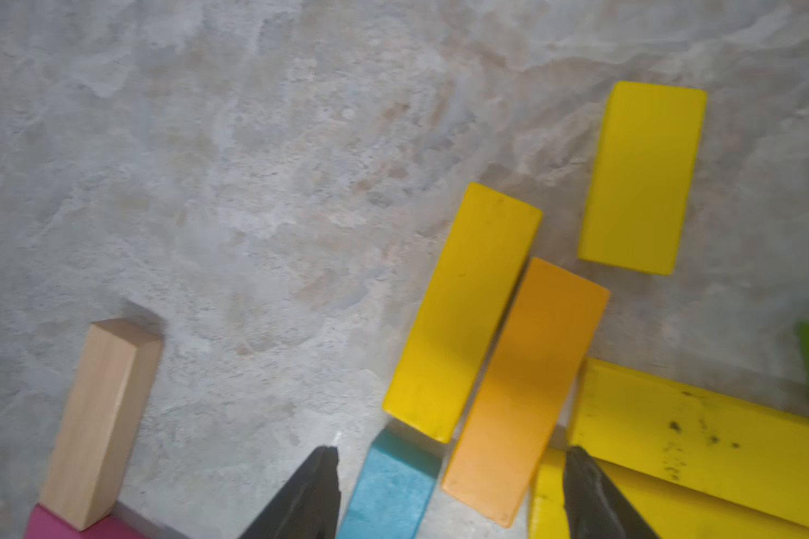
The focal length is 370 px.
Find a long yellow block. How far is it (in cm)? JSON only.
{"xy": [789, 466], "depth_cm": 12.2}
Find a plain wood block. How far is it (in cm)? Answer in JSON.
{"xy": [123, 350], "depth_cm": 17.2}
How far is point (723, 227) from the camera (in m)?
0.138
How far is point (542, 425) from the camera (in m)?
0.135
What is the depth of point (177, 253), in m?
0.184
